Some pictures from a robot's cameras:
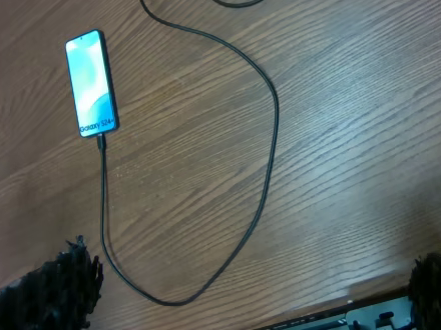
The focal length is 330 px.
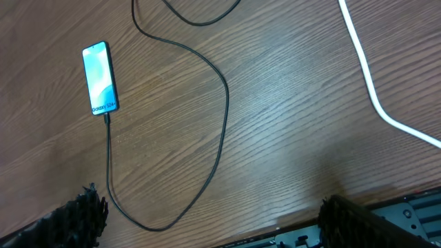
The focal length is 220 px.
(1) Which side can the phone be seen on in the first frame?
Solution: Left
